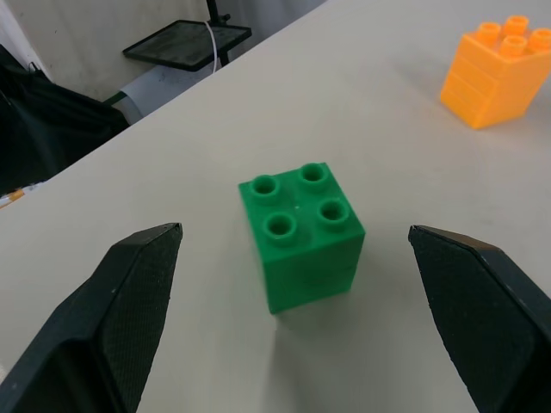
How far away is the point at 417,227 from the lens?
10.3cm

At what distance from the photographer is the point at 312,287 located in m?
0.119

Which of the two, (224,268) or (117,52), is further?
(117,52)

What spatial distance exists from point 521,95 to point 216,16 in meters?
0.956

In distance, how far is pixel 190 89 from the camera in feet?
0.796

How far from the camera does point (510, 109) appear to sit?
0.182 metres

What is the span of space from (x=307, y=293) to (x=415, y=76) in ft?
0.580

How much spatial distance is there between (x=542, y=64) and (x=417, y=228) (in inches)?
5.32

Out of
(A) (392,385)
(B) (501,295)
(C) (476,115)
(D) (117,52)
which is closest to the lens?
(B) (501,295)

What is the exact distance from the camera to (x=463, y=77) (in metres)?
0.190

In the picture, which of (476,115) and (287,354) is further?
(476,115)

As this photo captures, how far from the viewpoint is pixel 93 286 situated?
2.53 inches

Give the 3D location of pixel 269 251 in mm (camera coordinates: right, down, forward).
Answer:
(-2, 13, 101)

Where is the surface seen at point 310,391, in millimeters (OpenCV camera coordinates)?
(11, 60, 109)

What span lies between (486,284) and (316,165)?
0.063 metres

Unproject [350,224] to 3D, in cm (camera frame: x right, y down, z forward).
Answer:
(2.3, 0.5, 10.4)

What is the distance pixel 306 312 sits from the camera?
12.6 centimetres

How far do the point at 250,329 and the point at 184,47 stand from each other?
0.876 meters

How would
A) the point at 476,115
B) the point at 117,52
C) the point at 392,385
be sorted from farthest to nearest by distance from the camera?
1. the point at 117,52
2. the point at 476,115
3. the point at 392,385

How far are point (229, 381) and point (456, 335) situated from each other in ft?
0.238

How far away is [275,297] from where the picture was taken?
116 millimetres

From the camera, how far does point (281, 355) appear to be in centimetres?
11.7

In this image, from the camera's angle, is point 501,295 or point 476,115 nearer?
point 501,295
